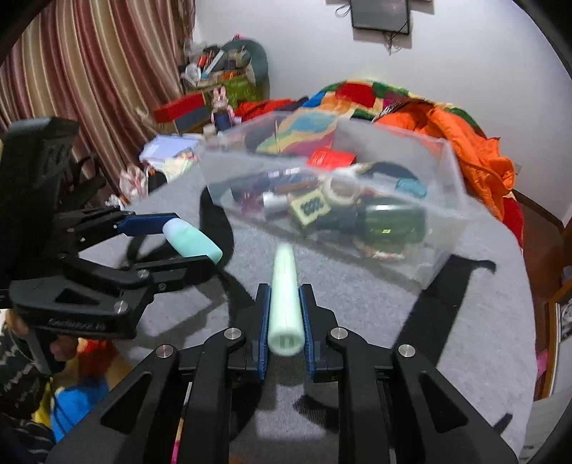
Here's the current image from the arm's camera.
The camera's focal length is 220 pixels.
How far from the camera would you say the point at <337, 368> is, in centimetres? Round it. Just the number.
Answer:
6
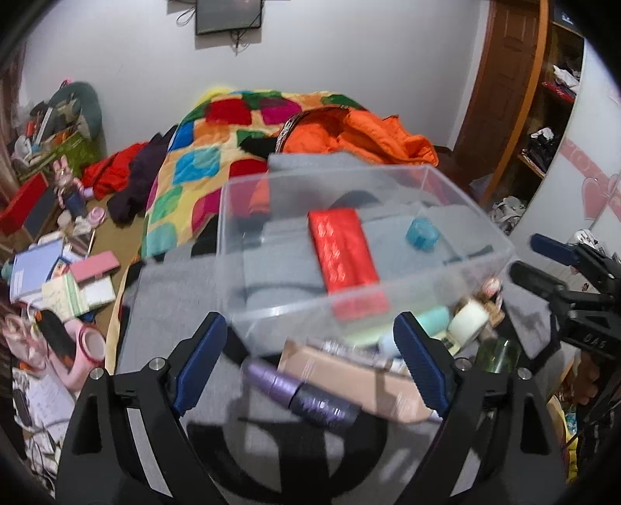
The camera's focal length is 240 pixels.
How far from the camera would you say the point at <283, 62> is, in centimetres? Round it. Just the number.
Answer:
121
